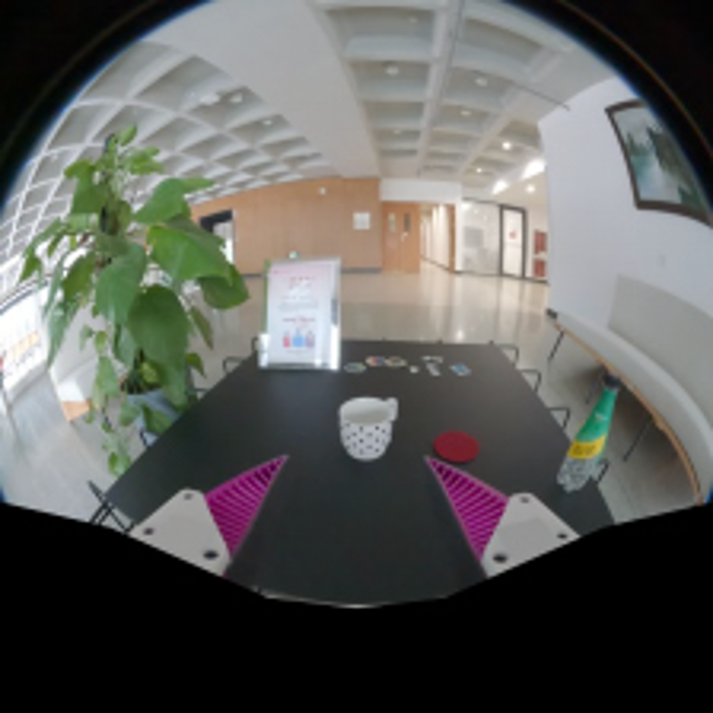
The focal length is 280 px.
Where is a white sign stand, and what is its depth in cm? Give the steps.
Position in the image: (303, 313)
Edge pixels: (299, 262), (299, 364)
Size in pixels = 364 − 262 = 102 px
Real size ≈ 30.9 cm
Depth = focal length × real size ÷ size in pixels = 280 × 30.9 ÷ 102 = 84.8 cm
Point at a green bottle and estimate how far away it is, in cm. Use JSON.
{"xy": [587, 437], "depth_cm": 29.3}
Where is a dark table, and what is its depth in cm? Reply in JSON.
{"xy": [319, 526], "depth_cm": 32.5}
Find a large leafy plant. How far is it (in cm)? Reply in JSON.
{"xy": [128, 272], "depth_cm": 37.7}
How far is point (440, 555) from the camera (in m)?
0.272
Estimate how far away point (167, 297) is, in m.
0.594
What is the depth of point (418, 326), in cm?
307.6
